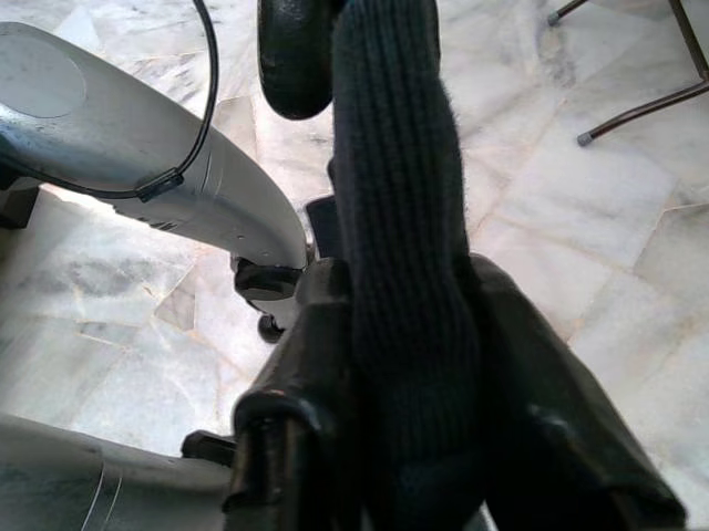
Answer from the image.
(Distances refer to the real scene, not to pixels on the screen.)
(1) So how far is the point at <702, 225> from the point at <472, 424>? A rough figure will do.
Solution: 1.04 m
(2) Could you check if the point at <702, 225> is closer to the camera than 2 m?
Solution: yes
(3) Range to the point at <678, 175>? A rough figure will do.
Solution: 0.91 m
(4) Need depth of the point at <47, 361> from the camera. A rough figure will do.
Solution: 0.91 m
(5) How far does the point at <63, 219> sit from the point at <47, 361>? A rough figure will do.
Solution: 0.34 m
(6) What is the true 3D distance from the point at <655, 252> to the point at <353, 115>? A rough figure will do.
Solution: 0.98 m
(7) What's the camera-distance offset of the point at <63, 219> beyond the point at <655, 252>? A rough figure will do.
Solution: 0.20 m
